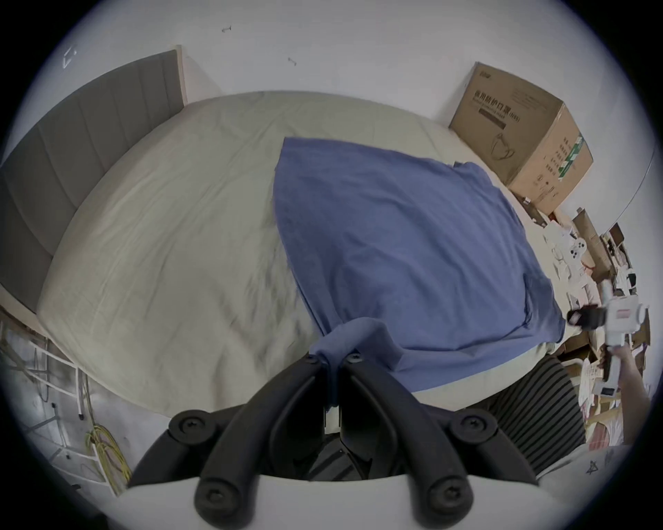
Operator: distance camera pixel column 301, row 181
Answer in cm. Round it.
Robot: 30 cm
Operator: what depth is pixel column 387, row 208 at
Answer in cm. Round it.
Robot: 29 cm
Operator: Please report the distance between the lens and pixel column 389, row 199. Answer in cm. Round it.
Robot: 30 cm
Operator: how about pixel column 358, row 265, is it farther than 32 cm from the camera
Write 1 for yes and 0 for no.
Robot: 0
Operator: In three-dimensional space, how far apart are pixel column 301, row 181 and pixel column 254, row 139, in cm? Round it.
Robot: 21 cm
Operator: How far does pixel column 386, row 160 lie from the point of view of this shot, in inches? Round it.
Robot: 15 in
